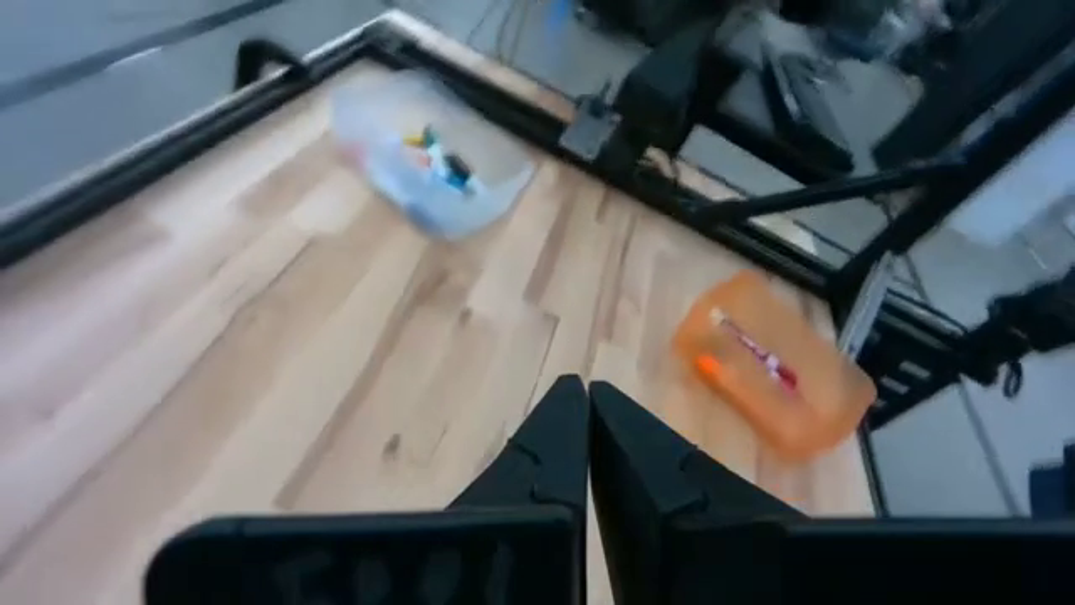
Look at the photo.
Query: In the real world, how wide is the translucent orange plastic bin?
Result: 0.194 meters
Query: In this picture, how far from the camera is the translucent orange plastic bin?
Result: 0.544 meters
